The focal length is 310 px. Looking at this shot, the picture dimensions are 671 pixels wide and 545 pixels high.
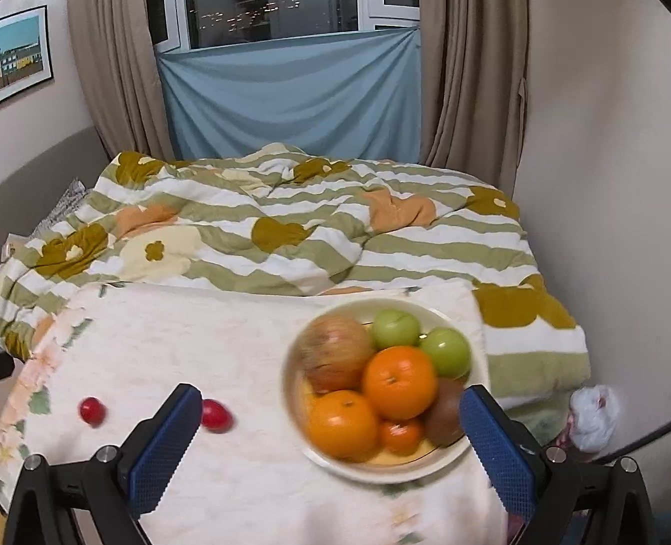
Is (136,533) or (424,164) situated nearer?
(136,533)

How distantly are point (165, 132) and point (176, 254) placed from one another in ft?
3.21

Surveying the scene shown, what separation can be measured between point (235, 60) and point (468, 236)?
4.366 ft

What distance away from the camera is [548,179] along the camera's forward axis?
0.86m

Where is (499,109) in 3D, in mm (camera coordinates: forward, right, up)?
(1047, 696, 717)

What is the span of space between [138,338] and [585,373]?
0.71m

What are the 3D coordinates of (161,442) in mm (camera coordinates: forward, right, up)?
(68, -50, -48)

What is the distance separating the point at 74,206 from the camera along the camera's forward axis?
1011 millimetres

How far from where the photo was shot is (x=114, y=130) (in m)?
1.22

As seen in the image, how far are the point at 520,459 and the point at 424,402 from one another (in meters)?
0.16

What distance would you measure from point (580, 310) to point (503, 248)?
0.986 feet

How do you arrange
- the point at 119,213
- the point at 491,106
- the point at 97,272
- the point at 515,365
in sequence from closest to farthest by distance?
the point at 515,365 → the point at 97,272 → the point at 119,213 → the point at 491,106

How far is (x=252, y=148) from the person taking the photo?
1500 mm

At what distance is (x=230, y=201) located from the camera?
3.053 ft

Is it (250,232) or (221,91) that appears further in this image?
(221,91)

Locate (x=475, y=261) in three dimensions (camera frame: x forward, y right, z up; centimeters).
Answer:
(71.5, 35.1, 3.4)

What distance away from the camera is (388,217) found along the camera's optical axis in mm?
843

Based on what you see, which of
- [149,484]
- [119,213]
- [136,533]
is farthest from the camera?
[119,213]

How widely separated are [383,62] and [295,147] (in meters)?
0.58

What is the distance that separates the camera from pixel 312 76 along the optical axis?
123.9cm

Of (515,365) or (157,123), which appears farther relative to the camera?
(157,123)

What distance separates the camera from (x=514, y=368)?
16.62 inches

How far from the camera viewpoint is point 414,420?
223 millimetres
